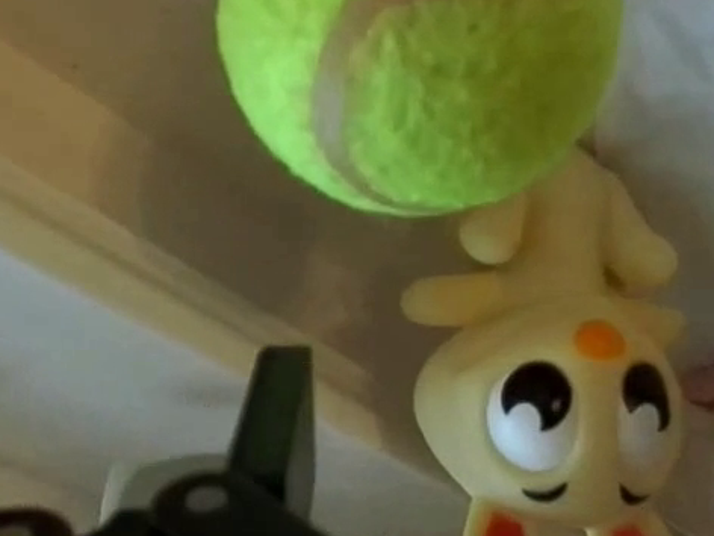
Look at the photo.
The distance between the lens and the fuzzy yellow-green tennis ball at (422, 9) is 14.6 cm.
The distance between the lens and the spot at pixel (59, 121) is 26.7 cm.
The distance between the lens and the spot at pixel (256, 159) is 28.9 cm.
